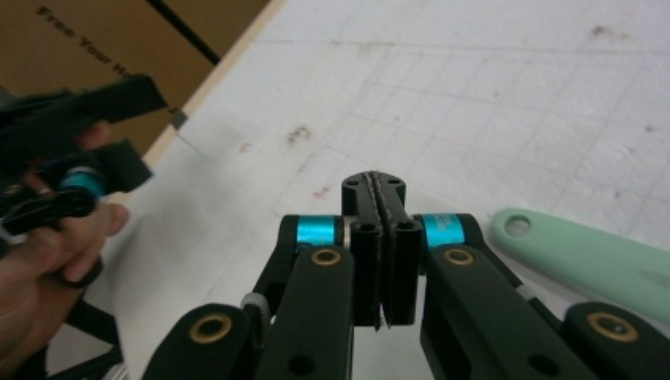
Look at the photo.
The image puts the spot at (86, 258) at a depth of 22.5 centimetres.
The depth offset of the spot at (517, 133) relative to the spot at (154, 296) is -8.5 centimetres.
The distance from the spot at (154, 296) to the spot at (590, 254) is 23.0 centimetres.
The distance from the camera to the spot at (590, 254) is 9.3 centimetres.
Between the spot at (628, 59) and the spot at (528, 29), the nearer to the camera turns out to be the spot at (628, 59).
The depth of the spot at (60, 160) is 15.0 centimetres.
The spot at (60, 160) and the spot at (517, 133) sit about 19.3 centimetres from each other.
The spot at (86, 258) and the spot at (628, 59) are 30.3 centimetres apart.
